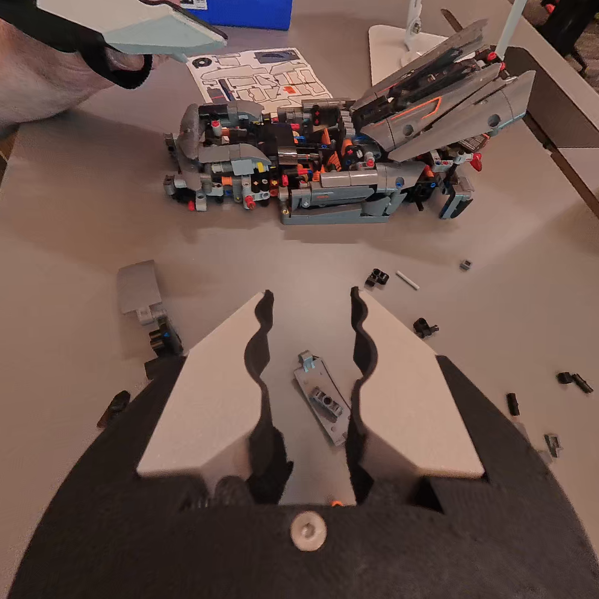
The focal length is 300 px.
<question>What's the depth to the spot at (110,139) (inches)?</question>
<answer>About 12.4 inches.</answer>
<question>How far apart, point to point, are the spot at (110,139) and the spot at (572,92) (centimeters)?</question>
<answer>About 63.8 centimeters.</answer>
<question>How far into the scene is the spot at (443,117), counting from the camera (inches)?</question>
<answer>About 9.4 inches.</answer>
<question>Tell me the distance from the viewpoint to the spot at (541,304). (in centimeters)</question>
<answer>About 26.3 centimeters.</answer>
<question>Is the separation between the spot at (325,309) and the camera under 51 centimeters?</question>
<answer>Yes.</answer>
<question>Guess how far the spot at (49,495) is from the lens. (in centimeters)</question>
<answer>About 16.6 centimeters.</answer>
